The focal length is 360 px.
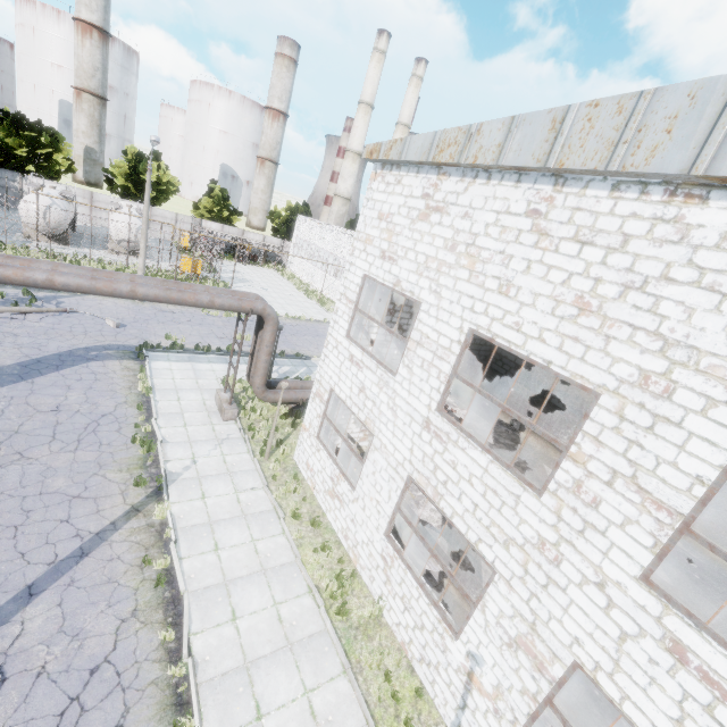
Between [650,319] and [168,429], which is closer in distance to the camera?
[650,319]

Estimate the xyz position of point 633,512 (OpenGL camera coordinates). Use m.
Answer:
(3.94, -2.18, -5.31)

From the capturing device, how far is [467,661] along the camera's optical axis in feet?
24.7

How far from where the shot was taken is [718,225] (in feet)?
15.4

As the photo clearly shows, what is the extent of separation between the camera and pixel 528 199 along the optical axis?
6840 millimetres

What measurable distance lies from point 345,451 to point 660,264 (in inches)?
489

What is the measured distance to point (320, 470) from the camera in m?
12.8

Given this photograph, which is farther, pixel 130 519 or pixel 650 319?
pixel 130 519

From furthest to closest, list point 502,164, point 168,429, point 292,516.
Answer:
point 168,429 > point 292,516 > point 502,164

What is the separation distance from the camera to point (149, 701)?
6.86 m

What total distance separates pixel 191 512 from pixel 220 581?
2.46m

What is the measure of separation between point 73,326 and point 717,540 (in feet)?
88.7

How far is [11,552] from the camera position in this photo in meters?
8.50

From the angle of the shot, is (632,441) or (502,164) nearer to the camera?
(632,441)

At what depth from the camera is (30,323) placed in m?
18.3

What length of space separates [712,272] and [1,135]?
57.8 metres

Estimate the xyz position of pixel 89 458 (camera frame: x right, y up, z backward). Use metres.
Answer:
(-8.80, -3.04, -11.66)

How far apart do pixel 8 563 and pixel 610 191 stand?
1423 cm

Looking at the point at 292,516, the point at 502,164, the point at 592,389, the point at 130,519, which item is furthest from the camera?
the point at 292,516

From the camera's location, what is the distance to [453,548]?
479 inches

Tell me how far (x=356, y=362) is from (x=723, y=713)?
932 centimetres

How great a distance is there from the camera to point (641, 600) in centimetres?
519

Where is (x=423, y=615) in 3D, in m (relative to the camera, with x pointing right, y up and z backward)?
(1.41, -5.94, -8.59)
